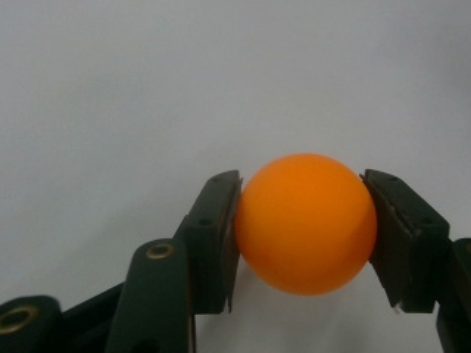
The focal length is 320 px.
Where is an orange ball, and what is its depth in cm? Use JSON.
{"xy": [306, 216], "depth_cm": 6.8}
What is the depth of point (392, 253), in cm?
7.1
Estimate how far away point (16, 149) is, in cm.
13.6
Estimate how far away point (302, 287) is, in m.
0.071
